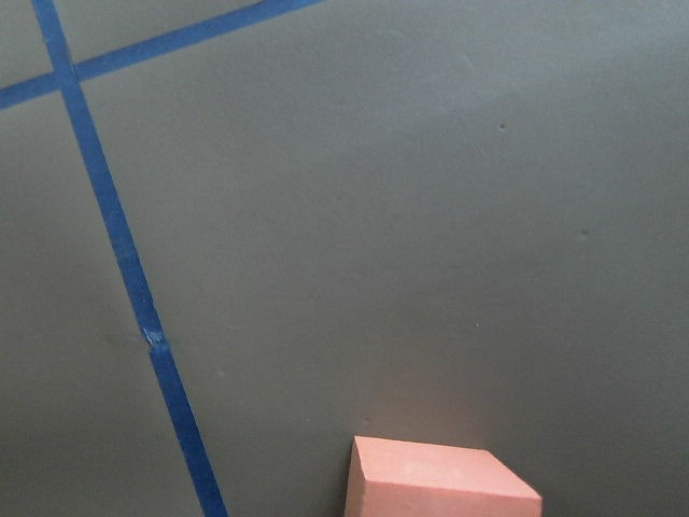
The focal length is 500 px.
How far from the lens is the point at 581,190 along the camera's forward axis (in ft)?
0.795

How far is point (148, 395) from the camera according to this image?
22.6 centimetres

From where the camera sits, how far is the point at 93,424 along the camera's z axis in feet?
0.734

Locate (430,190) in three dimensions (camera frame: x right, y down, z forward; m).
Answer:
(0.041, -0.034, 0.240)

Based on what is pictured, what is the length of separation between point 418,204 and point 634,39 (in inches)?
5.51

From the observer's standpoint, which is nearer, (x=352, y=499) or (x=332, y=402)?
(x=352, y=499)

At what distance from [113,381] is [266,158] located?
12.4 centimetres

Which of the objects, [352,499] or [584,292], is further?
[584,292]

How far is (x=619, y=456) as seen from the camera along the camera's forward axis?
0.755ft

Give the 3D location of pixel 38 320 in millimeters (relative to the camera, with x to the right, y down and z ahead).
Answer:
(-140, 27, 228)

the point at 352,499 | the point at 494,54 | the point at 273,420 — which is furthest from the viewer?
the point at 494,54

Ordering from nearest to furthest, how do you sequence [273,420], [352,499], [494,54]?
[352,499]
[273,420]
[494,54]

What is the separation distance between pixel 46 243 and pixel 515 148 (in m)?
0.226

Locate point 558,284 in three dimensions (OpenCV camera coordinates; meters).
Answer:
(0.101, 0.011, 0.237)

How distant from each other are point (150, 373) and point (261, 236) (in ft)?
0.261

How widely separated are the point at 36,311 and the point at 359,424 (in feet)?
0.512

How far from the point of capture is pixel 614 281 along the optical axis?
23.8cm

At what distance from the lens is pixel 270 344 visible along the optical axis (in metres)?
0.230

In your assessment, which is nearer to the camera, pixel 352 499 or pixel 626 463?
pixel 352 499

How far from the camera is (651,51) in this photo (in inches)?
9.87

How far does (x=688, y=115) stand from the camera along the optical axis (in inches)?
9.76

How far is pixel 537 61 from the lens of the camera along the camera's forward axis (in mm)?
248

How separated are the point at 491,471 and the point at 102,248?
0.195 meters
